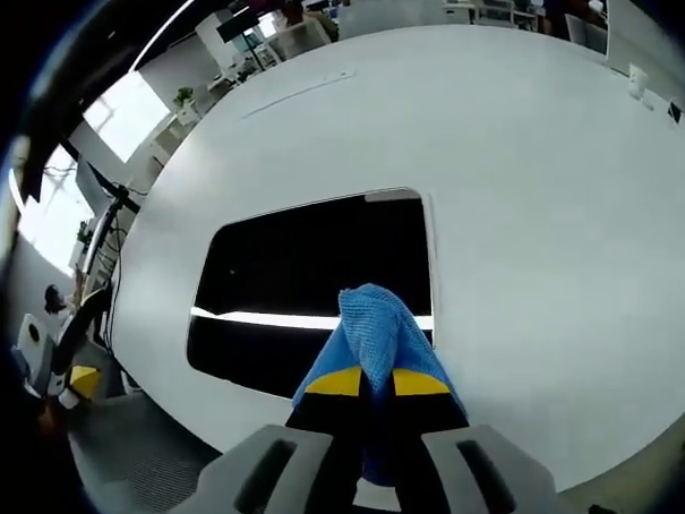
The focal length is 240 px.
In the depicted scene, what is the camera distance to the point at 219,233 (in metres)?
0.251

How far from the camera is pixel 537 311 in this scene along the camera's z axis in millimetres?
107

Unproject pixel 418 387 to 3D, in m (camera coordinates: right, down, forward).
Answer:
(0.029, 0.052, 0.080)

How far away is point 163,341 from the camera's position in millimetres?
221

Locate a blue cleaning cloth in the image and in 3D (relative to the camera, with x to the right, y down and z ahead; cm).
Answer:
(375, 327), at (1.4, 3.1, 10.0)

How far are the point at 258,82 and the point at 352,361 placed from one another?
1019 mm

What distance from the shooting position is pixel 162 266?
29.6 centimetres

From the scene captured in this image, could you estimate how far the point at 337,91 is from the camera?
34.8 cm

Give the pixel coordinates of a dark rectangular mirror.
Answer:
(316, 276)

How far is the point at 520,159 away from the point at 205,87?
4.101 m

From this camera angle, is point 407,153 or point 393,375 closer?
point 393,375

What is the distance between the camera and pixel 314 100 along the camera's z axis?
359 mm

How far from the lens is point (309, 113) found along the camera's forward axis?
331 millimetres

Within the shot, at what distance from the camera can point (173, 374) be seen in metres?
0.192

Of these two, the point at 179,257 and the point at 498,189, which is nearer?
the point at 498,189

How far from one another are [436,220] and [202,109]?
391.5cm

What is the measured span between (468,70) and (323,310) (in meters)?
0.432

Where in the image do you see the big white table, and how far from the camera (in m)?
[531, 191], 0.141 m

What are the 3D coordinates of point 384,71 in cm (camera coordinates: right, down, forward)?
(6.9, -34.8, 34.2)
